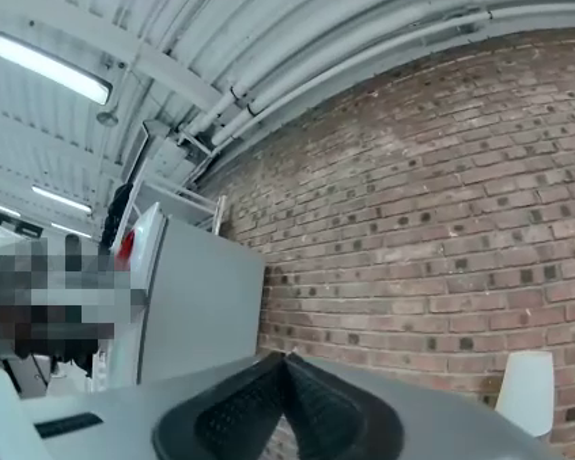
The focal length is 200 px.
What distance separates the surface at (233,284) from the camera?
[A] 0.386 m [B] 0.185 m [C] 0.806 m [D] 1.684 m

[C] 0.806 m

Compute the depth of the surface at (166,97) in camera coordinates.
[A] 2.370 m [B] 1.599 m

[B] 1.599 m

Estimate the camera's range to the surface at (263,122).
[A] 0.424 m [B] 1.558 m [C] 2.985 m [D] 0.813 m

[B] 1.558 m

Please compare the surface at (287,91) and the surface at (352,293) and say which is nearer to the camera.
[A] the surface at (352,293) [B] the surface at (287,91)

[A] the surface at (352,293)

